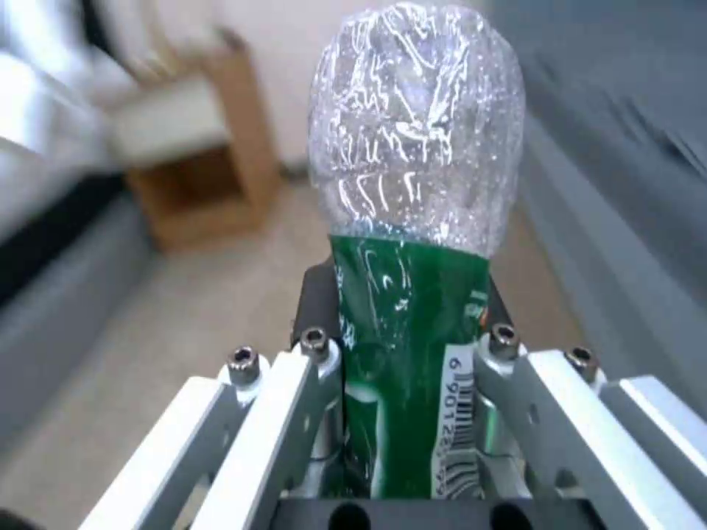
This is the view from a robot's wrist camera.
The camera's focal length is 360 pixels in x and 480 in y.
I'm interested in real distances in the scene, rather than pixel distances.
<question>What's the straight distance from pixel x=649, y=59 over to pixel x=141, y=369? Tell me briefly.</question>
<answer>The distance is about 45.2 inches.</answer>
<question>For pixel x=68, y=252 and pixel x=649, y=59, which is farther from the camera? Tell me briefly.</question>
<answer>Looks like pixel x=68, y=252.</answer>
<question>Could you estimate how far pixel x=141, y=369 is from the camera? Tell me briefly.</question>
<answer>I'd say 35.5 inches.</answer>
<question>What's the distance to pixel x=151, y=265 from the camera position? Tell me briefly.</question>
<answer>It's about 49.3 inches away.</answer>
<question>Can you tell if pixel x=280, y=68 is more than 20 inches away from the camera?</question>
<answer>yes</answer>
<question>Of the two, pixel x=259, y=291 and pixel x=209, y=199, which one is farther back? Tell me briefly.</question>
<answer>Pixel x=209, y=199 sits farther back.</answer>
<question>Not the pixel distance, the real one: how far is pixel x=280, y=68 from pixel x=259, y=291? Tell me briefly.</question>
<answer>Best guess: 26.4 inches.</answer>
